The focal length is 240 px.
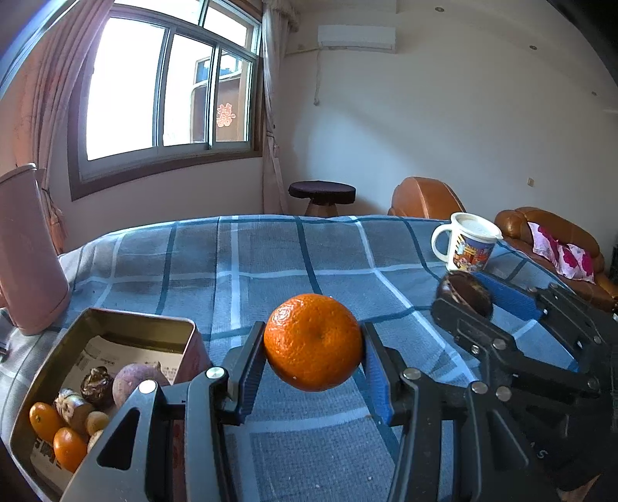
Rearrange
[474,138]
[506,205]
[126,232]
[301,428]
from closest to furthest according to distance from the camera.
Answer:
[301,428] → [126,232] → [474,138] → [506,205]

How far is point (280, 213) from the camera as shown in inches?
98.09

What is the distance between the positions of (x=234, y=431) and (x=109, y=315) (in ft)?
0.55

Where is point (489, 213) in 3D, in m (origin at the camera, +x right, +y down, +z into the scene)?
(1.992, -0.592, 2.056)

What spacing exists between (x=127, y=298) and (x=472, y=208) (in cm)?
282.5

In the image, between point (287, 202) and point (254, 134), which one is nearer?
point (254, 134)

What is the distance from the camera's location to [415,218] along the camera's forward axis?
0.45m

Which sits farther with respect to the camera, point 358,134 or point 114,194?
point 358,134

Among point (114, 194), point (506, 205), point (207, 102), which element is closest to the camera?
point (114, 194)

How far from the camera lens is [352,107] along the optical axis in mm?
2016

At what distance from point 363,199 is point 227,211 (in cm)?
141.8

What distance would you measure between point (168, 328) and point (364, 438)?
0.18m

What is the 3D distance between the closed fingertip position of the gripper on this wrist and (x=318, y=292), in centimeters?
17.5

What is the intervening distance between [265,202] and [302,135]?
846mm

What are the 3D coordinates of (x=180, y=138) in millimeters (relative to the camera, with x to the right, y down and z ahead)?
(-892, -874, 1271)

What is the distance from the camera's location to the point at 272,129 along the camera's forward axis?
2.09m

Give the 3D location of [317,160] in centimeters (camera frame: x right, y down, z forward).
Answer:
(6.6, -113.6, 238.5)

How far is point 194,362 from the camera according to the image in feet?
0.51

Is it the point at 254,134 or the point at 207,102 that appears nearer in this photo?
the point at 207,102

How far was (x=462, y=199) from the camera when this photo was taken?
2110mm

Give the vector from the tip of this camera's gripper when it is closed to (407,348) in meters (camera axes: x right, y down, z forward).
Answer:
(0.099, 0.049, 0.088)

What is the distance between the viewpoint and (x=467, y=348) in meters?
0.09

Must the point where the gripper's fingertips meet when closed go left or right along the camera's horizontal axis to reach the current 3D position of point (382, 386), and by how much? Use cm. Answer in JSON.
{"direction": "right", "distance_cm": 2.6}

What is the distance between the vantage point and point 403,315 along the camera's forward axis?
0.26m

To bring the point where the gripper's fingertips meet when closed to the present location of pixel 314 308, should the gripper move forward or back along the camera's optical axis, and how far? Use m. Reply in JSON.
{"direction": "back", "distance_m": 0.028}

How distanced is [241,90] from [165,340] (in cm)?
241.0

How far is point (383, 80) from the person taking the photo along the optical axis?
1.78 m
